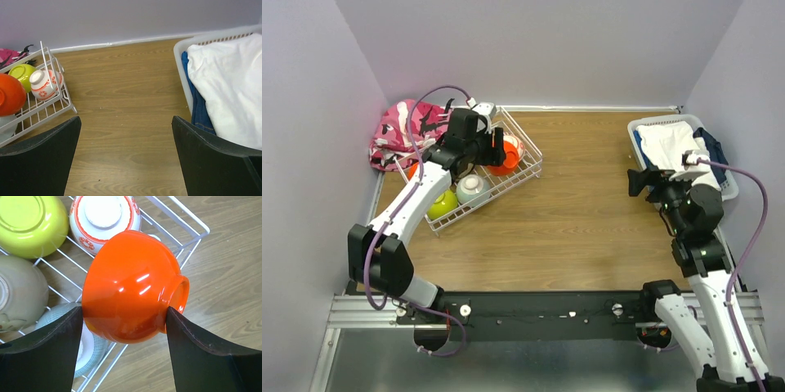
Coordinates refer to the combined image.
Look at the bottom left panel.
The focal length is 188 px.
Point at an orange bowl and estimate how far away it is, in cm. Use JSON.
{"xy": [131, 286], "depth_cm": 13.1}
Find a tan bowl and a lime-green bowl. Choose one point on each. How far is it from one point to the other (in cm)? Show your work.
Tan bowl: pixel (3, 292), depth ≈ 22.2 cm
Lime-green bowl: pixel (22, 214), depth ≈ 23.3 cm
Gap in the image plane ≈ 10.0 cm
Depth gap = 23.3 - 22.2 = 1.1 cm
Straight-line distance = √(gap in the image plane² + depth gap²) = √(10.0² + 1.1²) = 10.1 cm
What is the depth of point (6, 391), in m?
0.061
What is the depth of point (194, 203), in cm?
38.1
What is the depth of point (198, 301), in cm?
37.3
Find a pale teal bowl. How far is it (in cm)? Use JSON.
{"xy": [87, 347], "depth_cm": 25.2}
